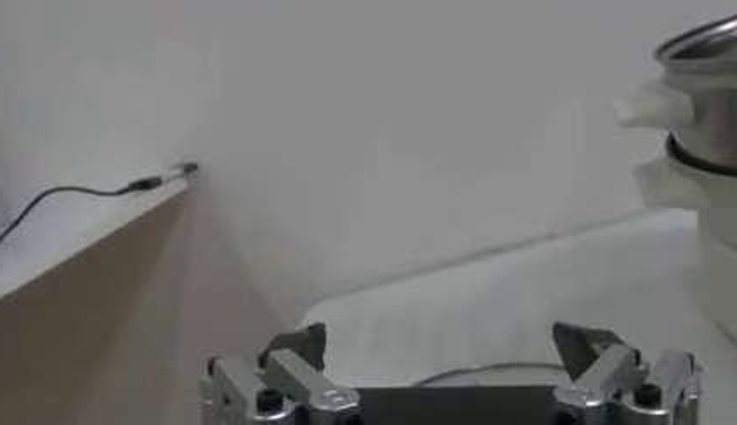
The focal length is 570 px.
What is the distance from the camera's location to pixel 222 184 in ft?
2.445

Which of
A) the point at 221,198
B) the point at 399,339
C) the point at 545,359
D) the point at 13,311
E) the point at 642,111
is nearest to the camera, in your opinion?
the point at 642,111

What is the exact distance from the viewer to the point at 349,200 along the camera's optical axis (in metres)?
0.730

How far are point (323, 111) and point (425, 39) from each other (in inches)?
5.95

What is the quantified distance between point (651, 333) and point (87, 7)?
0.711m

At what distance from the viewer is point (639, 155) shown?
66.8 cm

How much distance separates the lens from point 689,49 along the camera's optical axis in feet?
1.429

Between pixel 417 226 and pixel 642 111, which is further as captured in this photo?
pixel 417 226

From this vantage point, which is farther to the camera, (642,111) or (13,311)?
(13,311)

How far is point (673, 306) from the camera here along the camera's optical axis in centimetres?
48.6

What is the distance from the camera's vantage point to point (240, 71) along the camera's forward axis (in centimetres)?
69.9

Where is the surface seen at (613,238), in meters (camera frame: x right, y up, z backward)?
(0.288, -0.031, -0.652)

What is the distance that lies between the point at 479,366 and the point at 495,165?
28.1 cm

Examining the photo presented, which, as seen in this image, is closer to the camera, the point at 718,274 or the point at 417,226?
the point at 718,274

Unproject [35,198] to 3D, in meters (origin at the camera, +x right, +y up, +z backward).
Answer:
(-0.423, 0.018, -0.754)

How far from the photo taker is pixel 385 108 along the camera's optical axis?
2.264 feet

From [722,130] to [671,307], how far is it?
8.20 inches

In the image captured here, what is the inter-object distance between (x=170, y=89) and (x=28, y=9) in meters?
0.193

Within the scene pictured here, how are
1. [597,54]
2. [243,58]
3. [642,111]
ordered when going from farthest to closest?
[243,58] → [597,54] → [642,111]

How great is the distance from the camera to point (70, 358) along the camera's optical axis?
33.56 inches

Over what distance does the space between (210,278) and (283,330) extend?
0.398 feet

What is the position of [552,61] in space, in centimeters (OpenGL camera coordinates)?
(21.5, 17.6, -64.9)

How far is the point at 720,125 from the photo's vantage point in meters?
0.332
